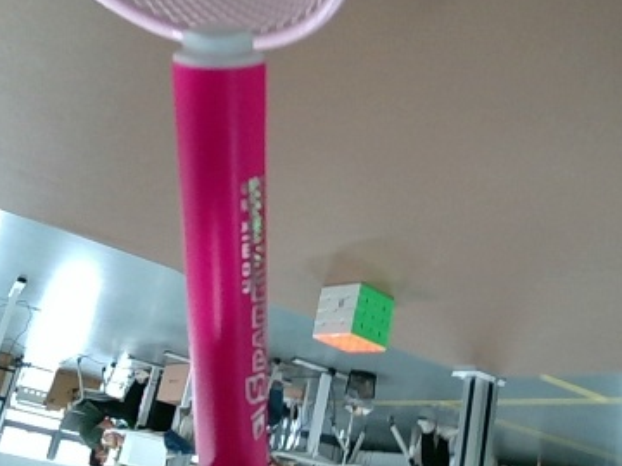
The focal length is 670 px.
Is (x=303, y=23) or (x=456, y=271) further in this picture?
(x=456, y=271)

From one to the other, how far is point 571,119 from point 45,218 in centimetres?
54.7

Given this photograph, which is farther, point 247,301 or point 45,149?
point 45,149

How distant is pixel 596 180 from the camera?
1.423 feet

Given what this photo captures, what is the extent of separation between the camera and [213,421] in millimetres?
129

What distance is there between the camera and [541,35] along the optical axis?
324 millimetres

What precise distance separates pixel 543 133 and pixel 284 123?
0.519 ft

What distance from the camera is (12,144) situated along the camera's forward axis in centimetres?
54.5

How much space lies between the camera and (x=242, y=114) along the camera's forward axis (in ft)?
0.350

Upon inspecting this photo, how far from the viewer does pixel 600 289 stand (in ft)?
1.995

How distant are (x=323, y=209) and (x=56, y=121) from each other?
220 millimetres

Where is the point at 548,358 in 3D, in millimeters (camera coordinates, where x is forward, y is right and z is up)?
(863, 303, -161)

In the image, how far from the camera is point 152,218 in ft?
2.144

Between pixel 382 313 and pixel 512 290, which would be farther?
pixel 382 313

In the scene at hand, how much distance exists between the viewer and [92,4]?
0.359 meters

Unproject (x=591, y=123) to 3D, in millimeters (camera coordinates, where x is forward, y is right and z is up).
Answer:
(380, 154, 60)

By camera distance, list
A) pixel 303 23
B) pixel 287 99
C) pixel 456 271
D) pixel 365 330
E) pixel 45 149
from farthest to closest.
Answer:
pixel 365 330 > pixel 456 271 > pixel 45 149 > pixel 287 99 > pixel 303 23

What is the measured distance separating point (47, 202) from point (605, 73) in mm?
527

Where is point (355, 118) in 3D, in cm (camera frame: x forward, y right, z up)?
(42.0, 2.7, 7.0)

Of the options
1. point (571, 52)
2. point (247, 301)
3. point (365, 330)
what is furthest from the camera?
point (365, 330)

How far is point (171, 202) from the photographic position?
60.6 cm

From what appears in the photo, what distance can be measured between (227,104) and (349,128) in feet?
1.088

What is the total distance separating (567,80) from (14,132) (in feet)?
1.327
